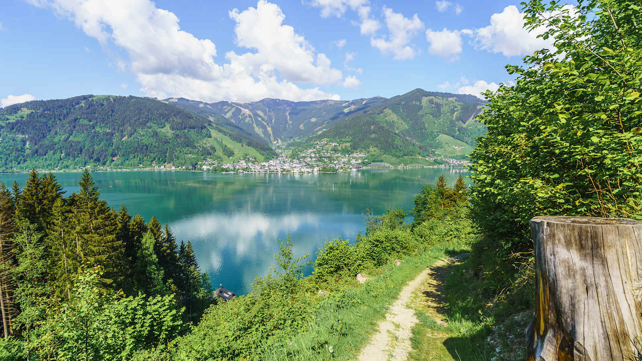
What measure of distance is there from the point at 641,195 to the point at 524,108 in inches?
135

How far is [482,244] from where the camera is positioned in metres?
10.0

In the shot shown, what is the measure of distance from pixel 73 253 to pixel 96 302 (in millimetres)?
14640

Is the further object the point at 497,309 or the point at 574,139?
the point at 497,309

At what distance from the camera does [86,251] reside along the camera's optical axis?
1797 centimetres

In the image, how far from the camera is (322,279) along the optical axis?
14.7 m

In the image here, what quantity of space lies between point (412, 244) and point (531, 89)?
12414mm

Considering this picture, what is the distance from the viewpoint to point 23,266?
16.7 meters

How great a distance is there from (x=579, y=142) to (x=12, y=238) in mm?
26396

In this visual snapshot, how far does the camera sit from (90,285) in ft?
25.4

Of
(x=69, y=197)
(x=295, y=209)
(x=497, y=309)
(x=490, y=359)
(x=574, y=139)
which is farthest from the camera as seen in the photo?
(x=295, y=209)

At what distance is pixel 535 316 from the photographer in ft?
7.45

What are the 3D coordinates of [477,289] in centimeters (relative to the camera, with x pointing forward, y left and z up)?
(796, -490, -342)

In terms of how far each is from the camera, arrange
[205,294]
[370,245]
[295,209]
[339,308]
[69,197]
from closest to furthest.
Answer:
[339,308], [370,245], [69,197], [205,294], [295,209]

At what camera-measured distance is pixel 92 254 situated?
59.1 ft

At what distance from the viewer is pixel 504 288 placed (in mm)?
6004

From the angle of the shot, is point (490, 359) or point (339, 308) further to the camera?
point (339, 308)

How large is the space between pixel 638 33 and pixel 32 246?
30743 millimetres

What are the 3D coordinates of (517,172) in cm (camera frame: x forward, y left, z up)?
(545, -421, 17)

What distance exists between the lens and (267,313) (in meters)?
8.15

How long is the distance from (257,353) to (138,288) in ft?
77.8

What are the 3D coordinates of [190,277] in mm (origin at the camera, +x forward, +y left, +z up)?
(33219, 17036, -12639)

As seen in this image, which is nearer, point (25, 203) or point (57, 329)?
point (57, 329)
